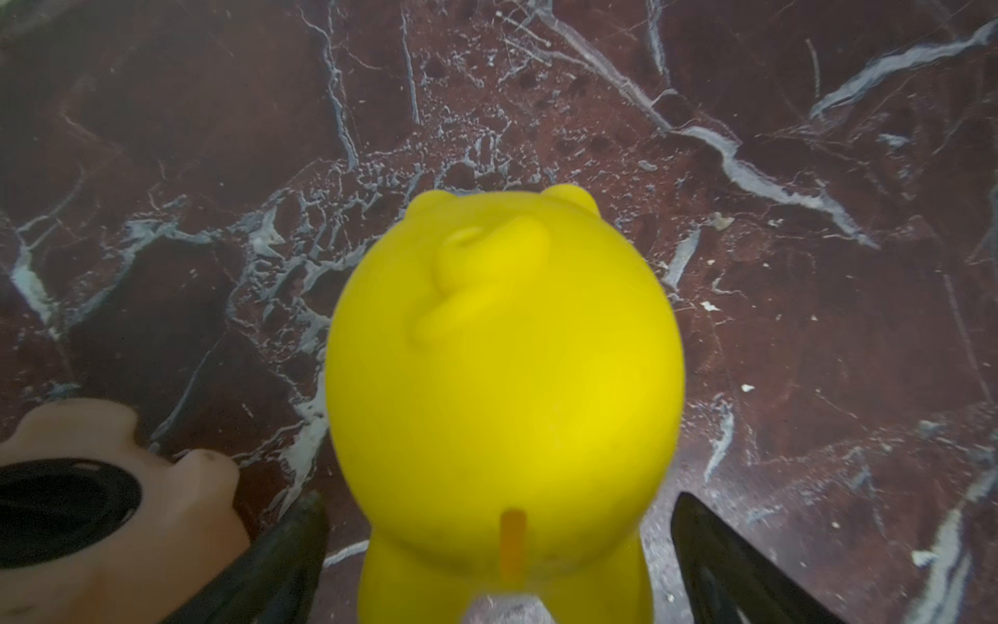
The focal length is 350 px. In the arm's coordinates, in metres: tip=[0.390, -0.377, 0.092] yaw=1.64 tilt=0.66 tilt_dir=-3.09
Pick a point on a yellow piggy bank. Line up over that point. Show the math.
Yellow piggy bank: at (502, 378)
Where the gripper would land: (495, 455)
Error right in the picture ≈ 0.000 m
Error up in the picture ≈ 0.032 m
Picture right, in the arm's axes = (cos(yaw), sin(yaw)) = (cos(1.64), sin(1.64)) = (-0.069, 0.998)
Picture up, in the arm's axes = (-sin(yaw), cos(yaw)) = (-0.998, -0.069)
Move = error right · picture right + error up · picture up = 0.000 · (-0.069, 0.998) + 0.032 · (-0.998, -0.069) = (-0.032, -0.002) m
Target = tip + move = (0.390, -0.377) + (-0.032, -0.002) = (0.358, -0.379) m
Length of the move = √((-0.032)² + (-0.002)²) = 0.032 m
Lined up before moving (within 0.02 m)? 0.032 ≥ 0.02, so no
